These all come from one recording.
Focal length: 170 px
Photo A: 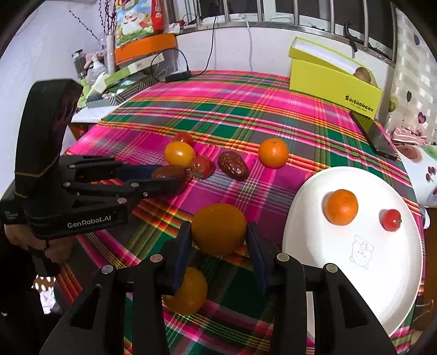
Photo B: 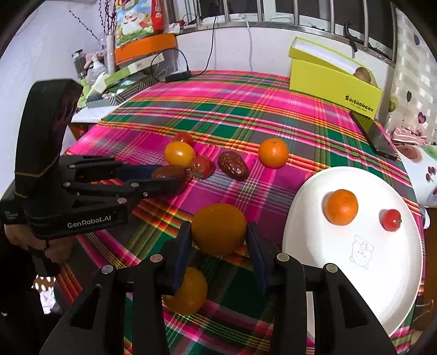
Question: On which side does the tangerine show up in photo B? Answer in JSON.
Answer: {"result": "right"}

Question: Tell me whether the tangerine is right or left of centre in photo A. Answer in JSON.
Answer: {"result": "right"}

